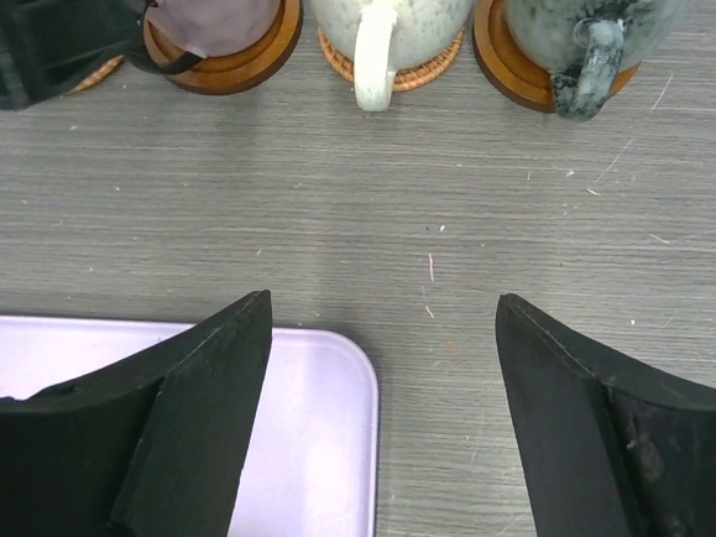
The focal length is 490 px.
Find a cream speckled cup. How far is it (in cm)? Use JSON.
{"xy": [391, 4], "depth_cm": 23.2}
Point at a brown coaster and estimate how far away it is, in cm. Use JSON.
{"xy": [521, 79], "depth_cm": 29.9}
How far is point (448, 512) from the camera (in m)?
0.27
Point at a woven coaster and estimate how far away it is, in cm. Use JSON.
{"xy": [418, 76], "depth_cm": 30.7}
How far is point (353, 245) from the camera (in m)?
0.30
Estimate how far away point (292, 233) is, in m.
0.30
